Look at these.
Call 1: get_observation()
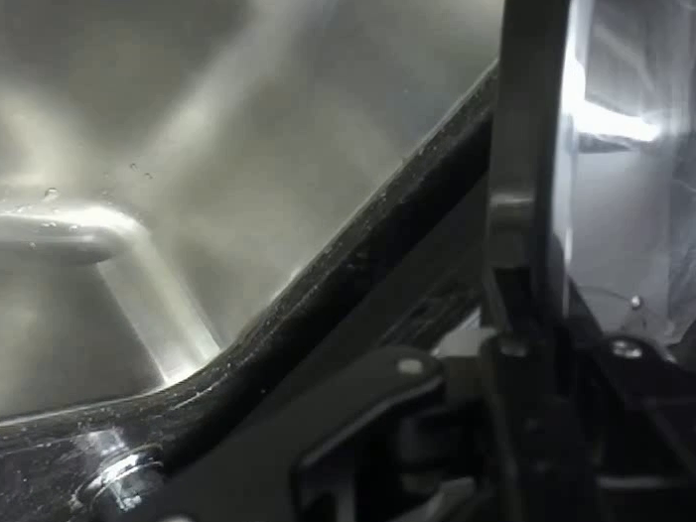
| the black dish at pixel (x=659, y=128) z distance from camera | 0.18 meters |
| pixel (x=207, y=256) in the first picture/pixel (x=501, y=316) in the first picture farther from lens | Pixel (x=207, y=256) in the first picture |
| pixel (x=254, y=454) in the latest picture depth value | 0.10 meters |
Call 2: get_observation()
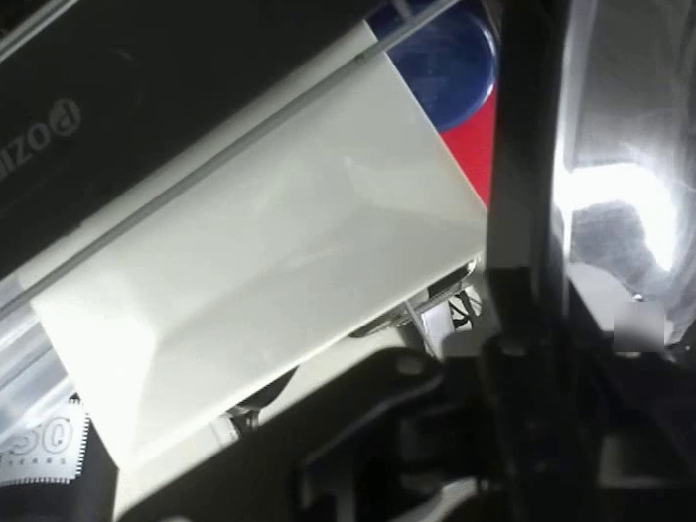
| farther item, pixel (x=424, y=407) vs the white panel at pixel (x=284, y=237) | The white panel at pixel (x=284, y=237) |
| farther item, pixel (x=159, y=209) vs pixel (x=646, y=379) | Pixel (x=159, y=209) |
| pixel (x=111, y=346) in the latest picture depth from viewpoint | 0.32 meters |
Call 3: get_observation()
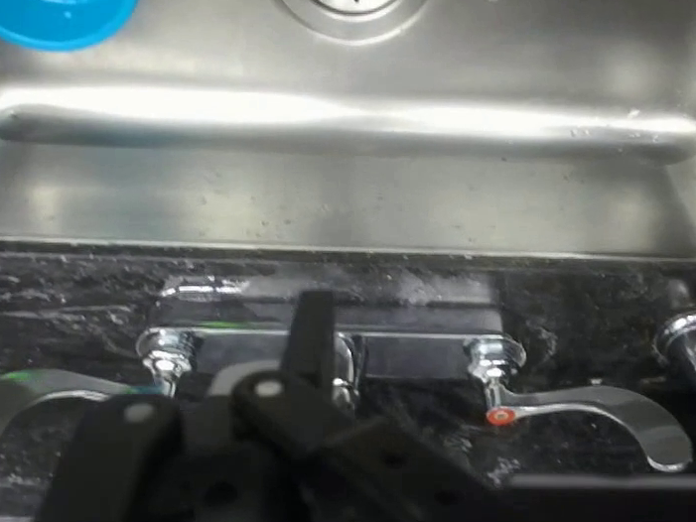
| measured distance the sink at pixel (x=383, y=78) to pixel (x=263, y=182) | 0.11 meters |
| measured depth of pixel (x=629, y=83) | 0.51 meters |
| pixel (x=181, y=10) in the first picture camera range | 0.37 meters |
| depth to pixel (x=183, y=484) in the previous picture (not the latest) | 0.10 meters |
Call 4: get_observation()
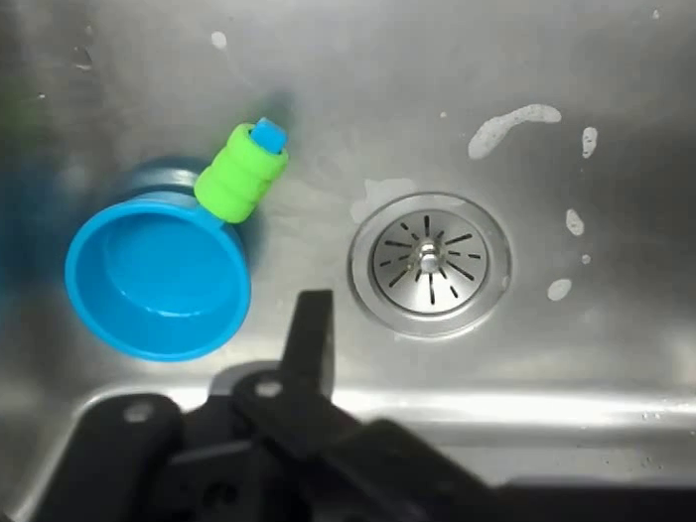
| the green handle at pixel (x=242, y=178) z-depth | 0.43 meters |
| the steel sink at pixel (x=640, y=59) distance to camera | 0.43 meters |
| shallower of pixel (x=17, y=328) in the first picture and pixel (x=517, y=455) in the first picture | Pixel (x=517, y=455) in the first picture |
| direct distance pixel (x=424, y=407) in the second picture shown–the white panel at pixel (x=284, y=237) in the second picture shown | 0.19 meters |
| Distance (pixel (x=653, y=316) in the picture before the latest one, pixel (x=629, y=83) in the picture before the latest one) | 0.17 meters |
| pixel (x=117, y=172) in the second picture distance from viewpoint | 0.30 meters |
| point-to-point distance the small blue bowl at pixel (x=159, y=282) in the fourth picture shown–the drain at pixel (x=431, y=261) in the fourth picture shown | 0.19 meters |
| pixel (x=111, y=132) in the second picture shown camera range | 0.30 meters |
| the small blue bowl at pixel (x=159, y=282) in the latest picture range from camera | 0.53 meters |
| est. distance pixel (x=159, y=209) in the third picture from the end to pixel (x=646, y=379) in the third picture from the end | 0.24 meters |
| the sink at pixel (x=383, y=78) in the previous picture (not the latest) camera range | 0.51 meters |
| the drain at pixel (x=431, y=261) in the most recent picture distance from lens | 0.51 meters |
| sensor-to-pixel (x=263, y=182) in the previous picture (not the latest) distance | 0.50 meters |
